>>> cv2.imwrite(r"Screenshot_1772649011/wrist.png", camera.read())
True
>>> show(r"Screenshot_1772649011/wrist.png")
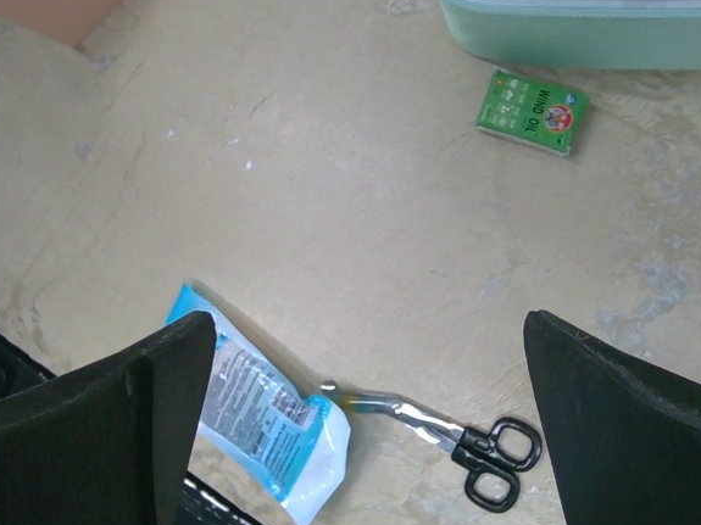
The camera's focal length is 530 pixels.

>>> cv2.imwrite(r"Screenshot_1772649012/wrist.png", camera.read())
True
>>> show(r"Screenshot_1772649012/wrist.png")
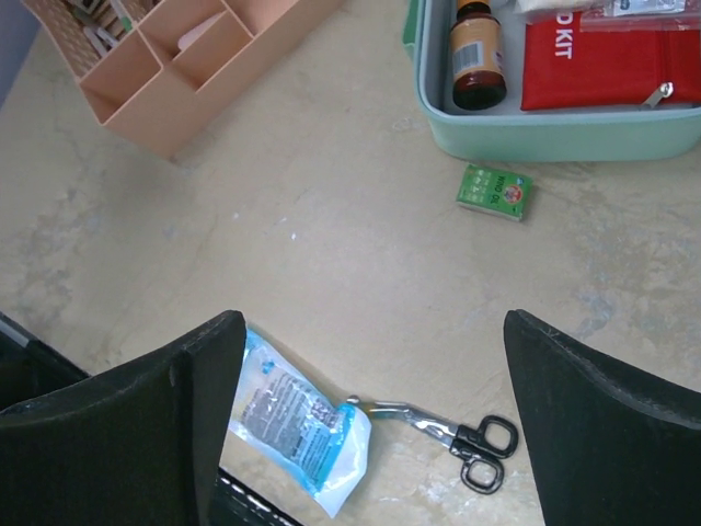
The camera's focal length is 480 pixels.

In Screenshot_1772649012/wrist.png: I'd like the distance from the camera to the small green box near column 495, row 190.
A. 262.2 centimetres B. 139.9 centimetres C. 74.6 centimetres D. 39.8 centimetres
D. 39.8 centimetres
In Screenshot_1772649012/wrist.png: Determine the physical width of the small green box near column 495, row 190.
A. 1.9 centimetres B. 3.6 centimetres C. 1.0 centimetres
B. 3.6 centimetres
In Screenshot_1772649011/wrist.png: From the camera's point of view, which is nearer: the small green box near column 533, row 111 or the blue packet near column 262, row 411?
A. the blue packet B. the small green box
B. the small green box
